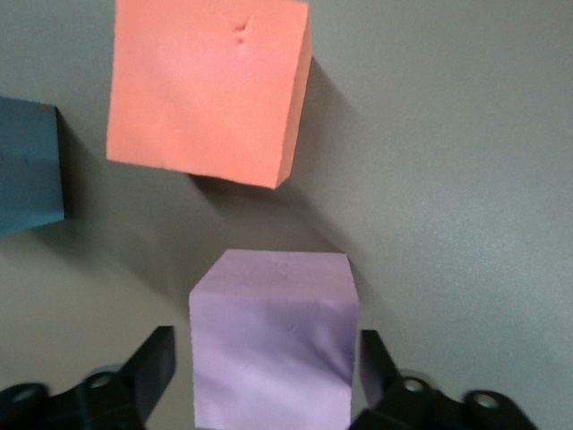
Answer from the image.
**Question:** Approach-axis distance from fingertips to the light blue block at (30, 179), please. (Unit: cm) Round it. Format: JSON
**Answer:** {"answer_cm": 1}

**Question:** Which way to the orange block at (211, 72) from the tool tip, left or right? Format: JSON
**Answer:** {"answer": "left"}

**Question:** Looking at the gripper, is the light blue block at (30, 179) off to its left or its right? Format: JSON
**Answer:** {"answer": "left"}

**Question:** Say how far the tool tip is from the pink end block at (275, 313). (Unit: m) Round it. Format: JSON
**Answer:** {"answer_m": 0.05}

